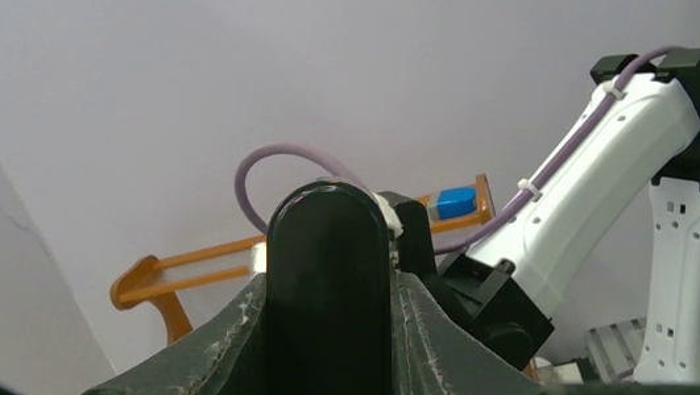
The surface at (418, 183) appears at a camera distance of seven hundred seventy-two millimetres.
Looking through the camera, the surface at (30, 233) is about eight hundred sixty-two millimetres away.
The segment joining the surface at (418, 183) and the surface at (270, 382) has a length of six hundred fifty-seven millimetres.
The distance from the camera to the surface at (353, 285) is one hundred twenty-six millimetres.
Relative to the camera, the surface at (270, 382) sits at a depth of one hundred twenty-seven millimetres.
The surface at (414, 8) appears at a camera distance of six hundred ninety-eight millimetres.
